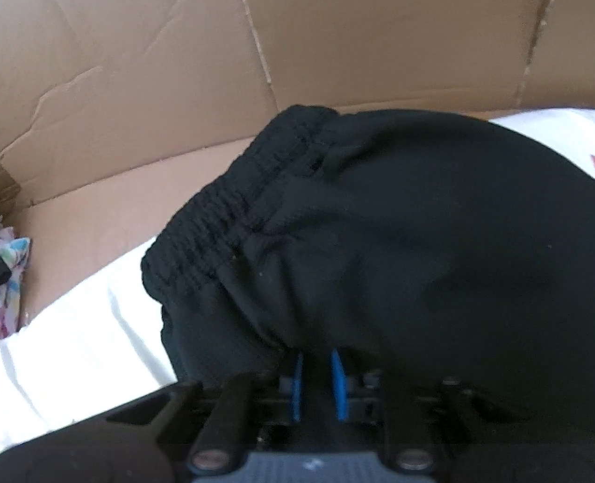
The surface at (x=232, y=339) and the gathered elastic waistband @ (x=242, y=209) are 6.5 cm apart.
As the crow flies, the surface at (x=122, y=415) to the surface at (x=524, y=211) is 17.9 cm.
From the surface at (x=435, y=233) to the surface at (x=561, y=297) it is 6.9 cm.
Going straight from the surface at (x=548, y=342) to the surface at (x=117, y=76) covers 31.3 cm.
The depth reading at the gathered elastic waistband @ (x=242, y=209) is 17.4 cm.
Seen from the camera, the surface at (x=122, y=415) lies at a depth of 6.9 cm.
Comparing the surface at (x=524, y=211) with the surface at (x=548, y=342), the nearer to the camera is the surface at (x=548, y=342).
